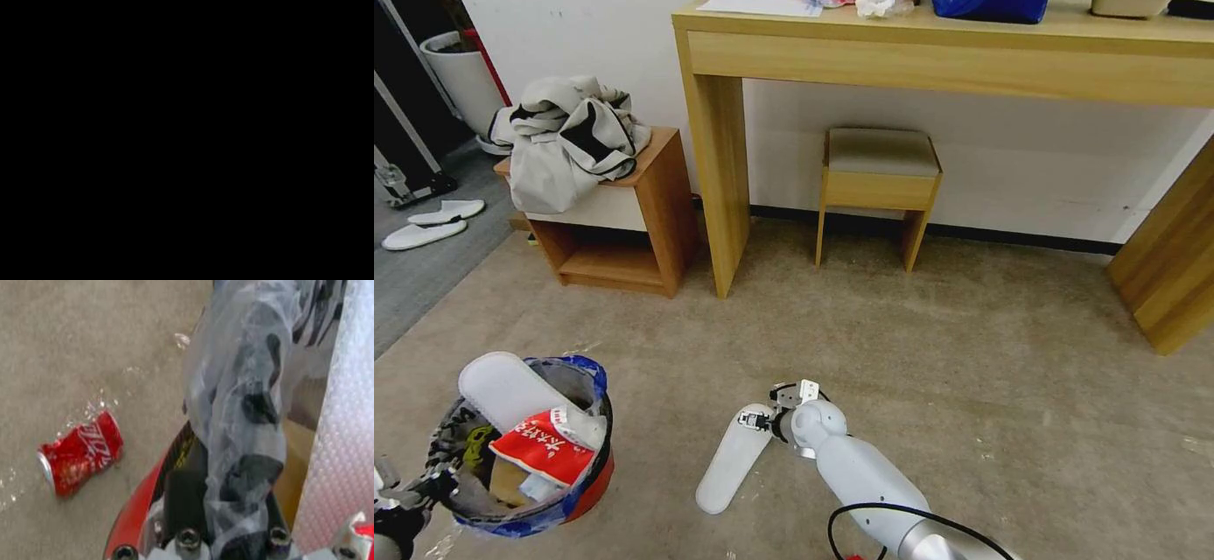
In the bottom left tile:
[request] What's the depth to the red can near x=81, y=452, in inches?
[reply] 19.0 inches
